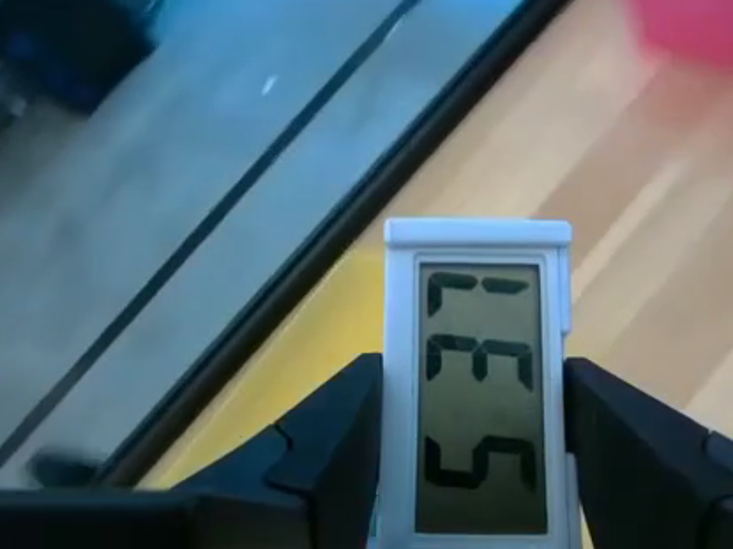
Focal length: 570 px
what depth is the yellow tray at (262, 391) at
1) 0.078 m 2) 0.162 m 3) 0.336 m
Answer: 3)
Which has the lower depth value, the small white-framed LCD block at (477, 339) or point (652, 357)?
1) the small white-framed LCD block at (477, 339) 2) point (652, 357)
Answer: 1)
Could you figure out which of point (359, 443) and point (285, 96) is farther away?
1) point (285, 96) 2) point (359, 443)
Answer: 1)
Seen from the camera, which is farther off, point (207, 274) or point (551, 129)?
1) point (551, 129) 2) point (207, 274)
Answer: 2)
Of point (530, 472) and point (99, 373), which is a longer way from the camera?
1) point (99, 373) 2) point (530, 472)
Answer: 1)
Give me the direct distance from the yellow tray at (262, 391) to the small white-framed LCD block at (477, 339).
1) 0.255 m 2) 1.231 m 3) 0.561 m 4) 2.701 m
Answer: 1)
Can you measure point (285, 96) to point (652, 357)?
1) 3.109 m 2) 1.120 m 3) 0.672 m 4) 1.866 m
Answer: 4)
